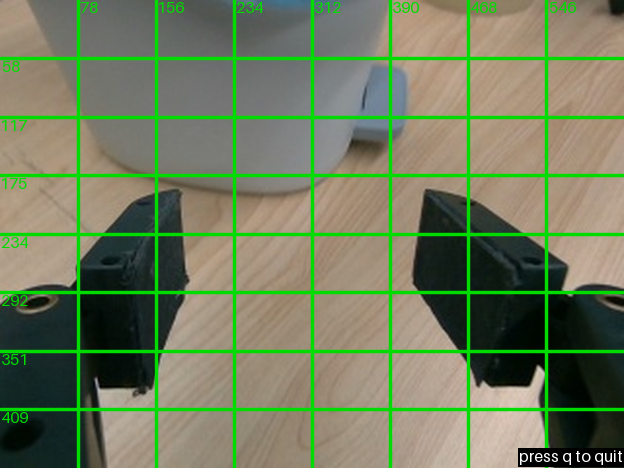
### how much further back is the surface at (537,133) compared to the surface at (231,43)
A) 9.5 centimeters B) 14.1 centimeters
B

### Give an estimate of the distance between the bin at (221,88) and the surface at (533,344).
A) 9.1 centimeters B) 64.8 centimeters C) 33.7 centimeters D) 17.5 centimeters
D

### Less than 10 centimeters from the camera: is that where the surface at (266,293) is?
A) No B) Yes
A

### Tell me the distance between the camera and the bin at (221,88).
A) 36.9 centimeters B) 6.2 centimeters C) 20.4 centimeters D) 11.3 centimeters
C

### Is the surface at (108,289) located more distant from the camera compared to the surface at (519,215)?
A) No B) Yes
A

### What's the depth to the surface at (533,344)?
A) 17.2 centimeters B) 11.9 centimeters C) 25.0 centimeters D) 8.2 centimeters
D

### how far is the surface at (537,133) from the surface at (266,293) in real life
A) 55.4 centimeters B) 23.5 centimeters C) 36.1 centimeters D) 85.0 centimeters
B

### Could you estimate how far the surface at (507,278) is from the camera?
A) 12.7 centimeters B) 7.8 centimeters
B

